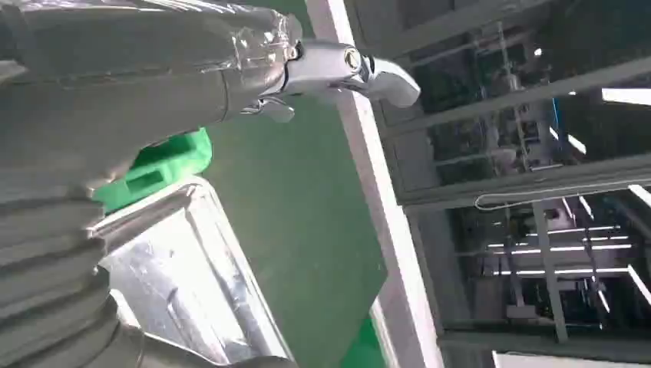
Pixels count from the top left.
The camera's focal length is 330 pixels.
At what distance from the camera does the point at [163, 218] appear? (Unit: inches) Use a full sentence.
Along the camera's viewing axis, the point at [163, 218] is 9.8 inches out.
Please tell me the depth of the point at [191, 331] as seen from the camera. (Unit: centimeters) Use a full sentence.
From the lens, the point at [191, 331] is about 25.7 centimeters away.
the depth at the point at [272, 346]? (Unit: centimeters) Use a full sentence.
The depth of the point at [272, 346] is 30.0 centimeters.
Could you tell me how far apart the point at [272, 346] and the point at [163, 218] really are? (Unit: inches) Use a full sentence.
The point at [272, 346] and the point at [163, 218] are 6.0 inches apart.
